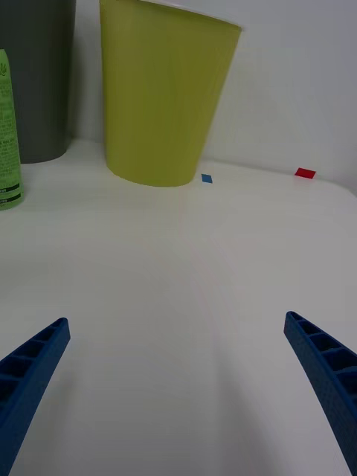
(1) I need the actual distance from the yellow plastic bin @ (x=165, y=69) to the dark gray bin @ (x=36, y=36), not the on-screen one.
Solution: 163 mm
